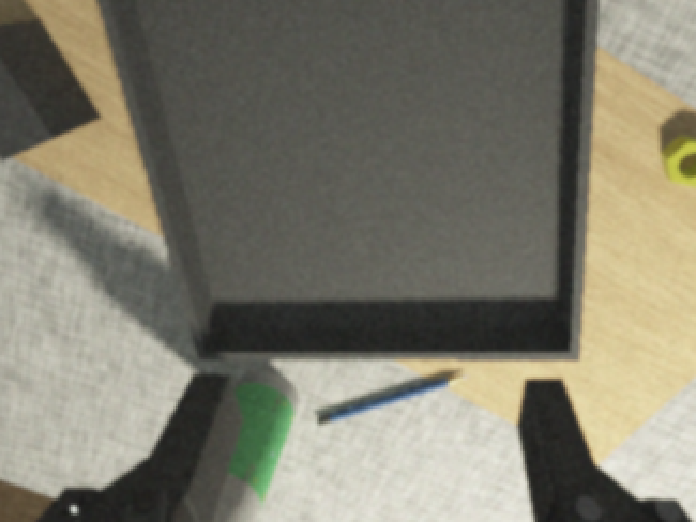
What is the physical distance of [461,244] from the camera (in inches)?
13.78

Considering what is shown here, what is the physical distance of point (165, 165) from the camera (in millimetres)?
346

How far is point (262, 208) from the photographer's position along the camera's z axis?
14.36 inches

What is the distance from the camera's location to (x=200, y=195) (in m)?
0.37

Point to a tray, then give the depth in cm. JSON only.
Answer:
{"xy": [371, 150], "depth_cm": 32.7}

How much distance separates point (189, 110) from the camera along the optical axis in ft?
1.11

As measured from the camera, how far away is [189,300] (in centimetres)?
38.4

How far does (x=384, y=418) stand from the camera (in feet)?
1.47

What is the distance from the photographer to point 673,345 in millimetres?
363
